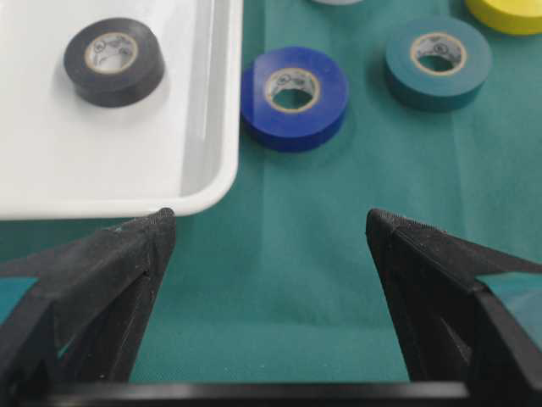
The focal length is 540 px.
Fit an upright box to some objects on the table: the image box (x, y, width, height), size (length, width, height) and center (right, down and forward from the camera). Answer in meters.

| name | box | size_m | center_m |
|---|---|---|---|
| blue tape roll | [385, 17, 107, 95] | [0.070, 0.068, 0.019] | [0.113, -0.095, 0.373] |

